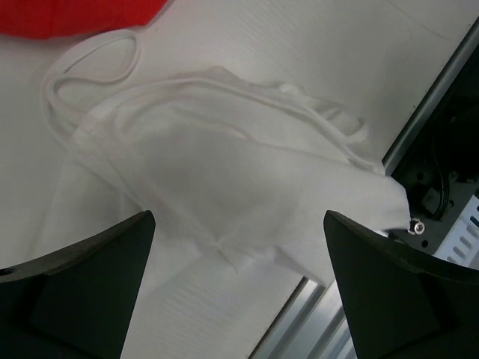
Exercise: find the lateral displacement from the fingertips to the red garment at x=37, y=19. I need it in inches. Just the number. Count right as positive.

-4.3

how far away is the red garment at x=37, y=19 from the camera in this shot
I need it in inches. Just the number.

6.2

